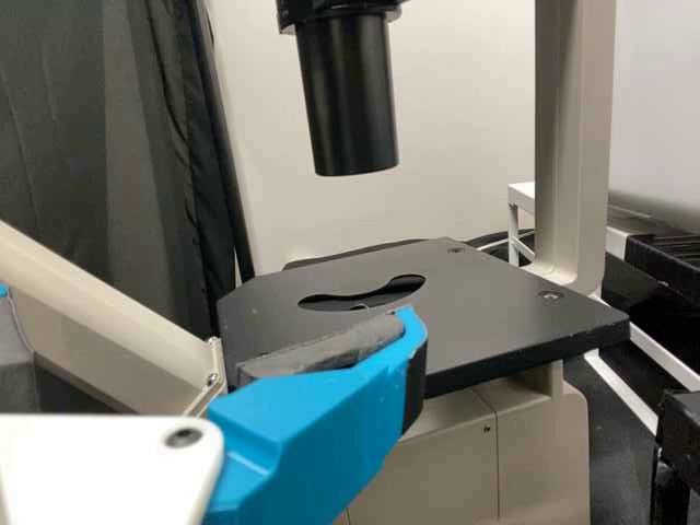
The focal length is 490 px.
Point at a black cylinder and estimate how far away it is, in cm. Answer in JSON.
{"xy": [343, 49], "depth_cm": 21.6}
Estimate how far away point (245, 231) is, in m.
0.821
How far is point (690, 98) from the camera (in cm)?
29.2
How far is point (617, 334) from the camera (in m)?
0.216
